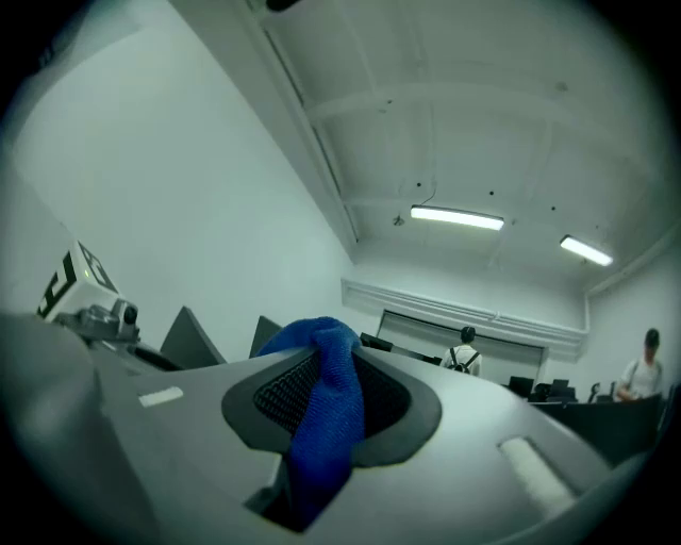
Taking depth into account, what's the distance between the cloth @ (326, 415) and point (311, 232)?
A) 1.5 feet
B) 14.6 feet
C) 6.9 feet
D) 3.2 feet
C
Less than 0.1 feet between the lens and the cloth @ (326, 415)?
A) No
B) Yes
A
How far off is point (222, 301) from point (278, 148)?
A) 5.0 feet
B) 2.5 feet
A
How far back from the lens is point (312, 182)?
A) 7.3 feet
B) 3.5 feet
A
Let me know the depth of point (439, 317).
A) 3.7 feet
B) 7.9 feet
C) 17.1 feet
B
How far does the camera sit from point (332, 136)?
A) 6.5 feet
B) 4.2 feet
A
